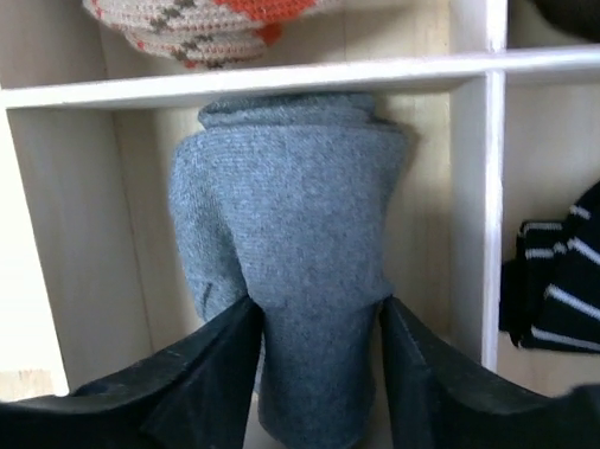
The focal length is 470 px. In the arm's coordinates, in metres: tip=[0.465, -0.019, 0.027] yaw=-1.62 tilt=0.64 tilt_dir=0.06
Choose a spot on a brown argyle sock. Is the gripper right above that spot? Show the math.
Brown argyle sock: pixel (210, 2)
Spot straight below the gripper: (320, 306)
Offset right in the image ≈ -0.018 m
Offset up in the image ≈ 0.080 m
Image right, in the arm's axes = (cos(yaw), sin(yaw)) = (cos(-1.62), sin(-1.62)) = (-0.049, -0.999)
Image up, in the arm's axes = (-sin(yaw), cos(yaw)) = (0.999, -0.049)
Move = offset right × image right + offset up × image up = -0.018 × (-0.049, -0.999) + 0.080 × (0.999, -0.049) = (0.081, 0.014) m
New position = tip + move = (0.465, -0.019) + (0.081, 0.014) = (0.546, -0.005) m
Distance to move = √(0.081² + 0.014²) = 0.082 m
Lined up (within 0.02 m)? 0.082 ≥ 0.02, so no
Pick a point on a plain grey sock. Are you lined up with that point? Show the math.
Plain grey sock: pixel (293, 239)
Spot straight below the gripper: (320, 306)
Offset right in the image ≈ -0.003 m
Offset up in the image ≈ 0.027 m
Image right, in the arm's axes = (cos(yaw), sin(yaw)) = (cos(-1.62), sin(-1.62)) = (-0.049, -0.999)
Image up, in the arm's axes = (-sin(yaw), cos(yaw)) = (0.999, -0.049)
Move = offset right × image right + offset up × image up = -0.003 × (-0.049, -0.999) + 0.027 × (0.999, -0.049) = (0.027, 0.002) m
New position = tip + move = (0.465, -0.019) + (0.027, 0.002) = (0.492, -0.017) m
Distance to move = √(0.027² + 0.002²) = 0.027 m
Lined up (within 0.02 m)? 0.027 ≥ 0.02, so no
